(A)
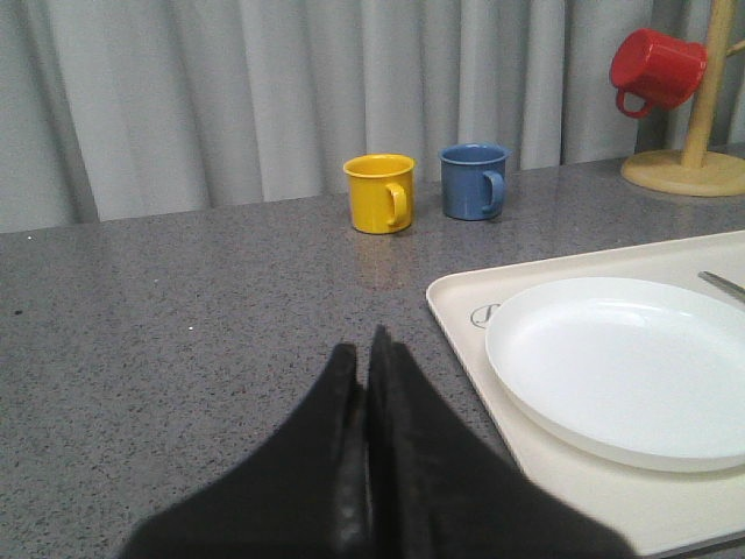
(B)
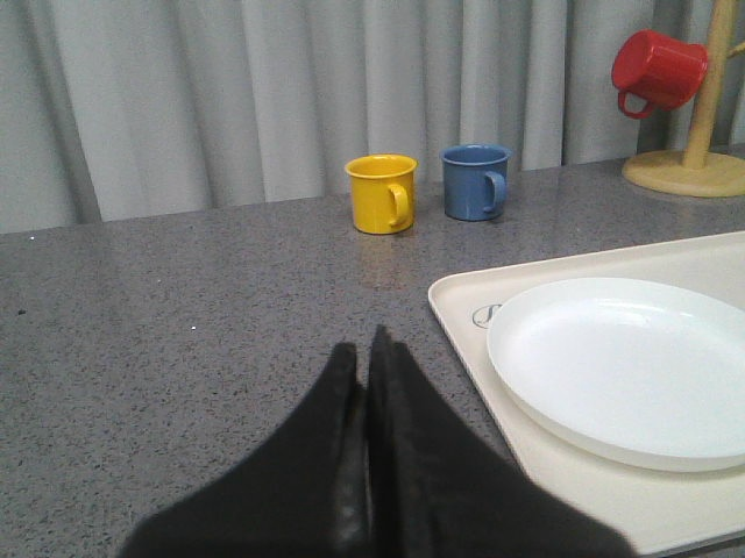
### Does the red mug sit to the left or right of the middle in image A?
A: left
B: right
B

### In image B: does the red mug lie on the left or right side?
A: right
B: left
A

